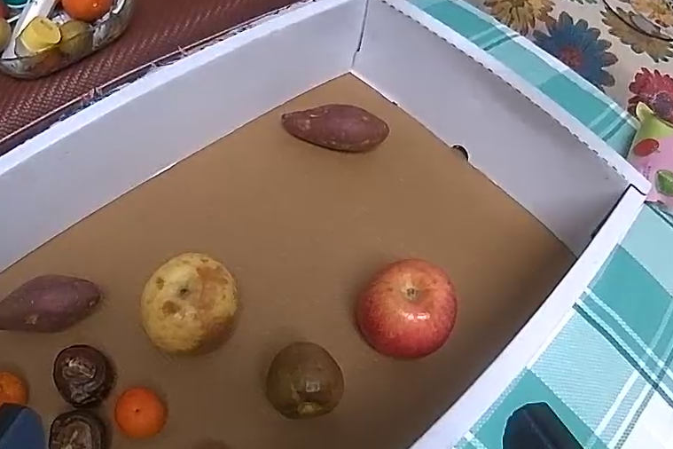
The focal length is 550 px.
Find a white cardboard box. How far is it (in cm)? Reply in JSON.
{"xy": [368, 34], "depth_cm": 49.1}
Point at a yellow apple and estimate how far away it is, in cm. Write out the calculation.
Location: (191, 295)
Edge pixels: (189, 253), (189, 353)
Apparent size = 353 − 253 = 100 px
Real size ≈ 6.4 cm
Distance = focal length × real size ÷ apparent size = 550 × 6.4 ÷ 100 = 35.2 cm
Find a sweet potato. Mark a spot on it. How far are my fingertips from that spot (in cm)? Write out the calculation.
Where the fingertips would meet: at (275, 401), depth ≈ 12.9 cm
Sweet potato: at (333, 126), depth ≈ 45.4 cm
Forward = object depth − fingertip depth = 45.4 − 12.9 = 32.5 cm
Right of the fingertips ≈ 5.2 cm
Down from the fingertips ≈ -14.2 cm
Straight-line distance = √(forward² + right² + down²) = √(32.5² + 5.2² + (-14.2)²) = 35.8 cm
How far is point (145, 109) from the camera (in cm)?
38.7
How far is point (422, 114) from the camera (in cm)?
49.3
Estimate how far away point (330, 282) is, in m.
0.405
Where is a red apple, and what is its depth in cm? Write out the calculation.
Location: (407, 306)
Edge pixels: (355, 308), (456, 308)
Apparent size = 456 − 355 = 101 px
Real size ≈ 6.7 cm
Distance = focal length × real size ÷ apparent size = 550 × 6.7 ÷ 101 = 36.5 cm
